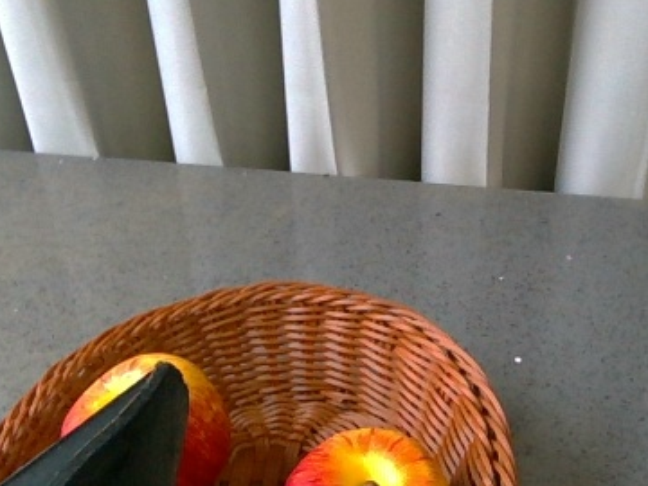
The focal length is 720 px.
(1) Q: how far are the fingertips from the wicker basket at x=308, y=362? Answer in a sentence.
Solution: From the end effector fingertips to the wicker basket at x=308, y=362 it is 32.9 centimeters.
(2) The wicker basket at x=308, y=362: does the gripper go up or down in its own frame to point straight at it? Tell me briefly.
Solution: Move the gripper down.
